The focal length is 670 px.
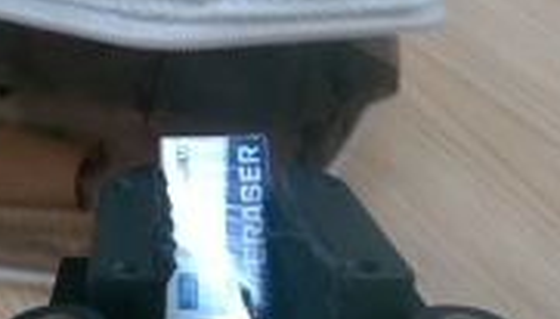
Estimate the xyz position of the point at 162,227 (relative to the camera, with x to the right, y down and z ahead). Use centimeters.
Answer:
(-1.5, 0.9, 8.4)

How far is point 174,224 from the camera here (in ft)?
0.295

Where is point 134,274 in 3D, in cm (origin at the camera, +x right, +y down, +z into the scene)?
(-1.6, 1.2, 7.1)

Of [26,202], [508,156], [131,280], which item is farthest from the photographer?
[508,156]

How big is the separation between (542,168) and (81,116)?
4.59 inches

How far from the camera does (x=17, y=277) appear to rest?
15.5cm

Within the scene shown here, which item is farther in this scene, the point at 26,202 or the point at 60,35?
the point at 60,35

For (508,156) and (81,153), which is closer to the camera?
(81,153)

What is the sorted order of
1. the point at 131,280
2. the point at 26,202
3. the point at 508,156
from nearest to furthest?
the point at 131,280 → the point at 26,202 → the point at 508,156

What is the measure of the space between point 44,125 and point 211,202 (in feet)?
0.308

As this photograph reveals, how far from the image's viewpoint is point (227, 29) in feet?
0.373

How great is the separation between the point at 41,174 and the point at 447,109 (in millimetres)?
106

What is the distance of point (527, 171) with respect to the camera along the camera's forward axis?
0.179 m

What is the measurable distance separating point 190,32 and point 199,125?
56 mm

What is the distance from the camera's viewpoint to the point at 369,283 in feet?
0.242

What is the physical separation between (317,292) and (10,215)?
105 mm

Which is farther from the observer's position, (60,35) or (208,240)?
(60,35)

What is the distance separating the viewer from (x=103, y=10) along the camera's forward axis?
115mm

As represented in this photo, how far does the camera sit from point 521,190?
0.176 meters

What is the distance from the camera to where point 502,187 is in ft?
0.578

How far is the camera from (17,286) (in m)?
0.157

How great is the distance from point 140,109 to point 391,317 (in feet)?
0.373

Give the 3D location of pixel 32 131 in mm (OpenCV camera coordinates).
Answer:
(-63, -7, 164)
